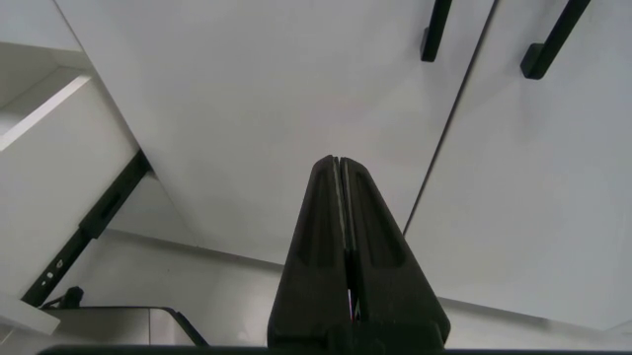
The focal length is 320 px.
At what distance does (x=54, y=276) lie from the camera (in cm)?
39.2

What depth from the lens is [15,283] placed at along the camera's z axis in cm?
35.5

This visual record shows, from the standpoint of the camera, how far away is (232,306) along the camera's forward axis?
67.7 centimetres

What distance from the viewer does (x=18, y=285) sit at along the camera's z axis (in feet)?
1.174

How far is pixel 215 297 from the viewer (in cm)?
68.9

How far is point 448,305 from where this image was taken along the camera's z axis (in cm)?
66.7

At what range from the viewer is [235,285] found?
2.312ft

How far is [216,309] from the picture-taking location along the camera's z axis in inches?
26.57
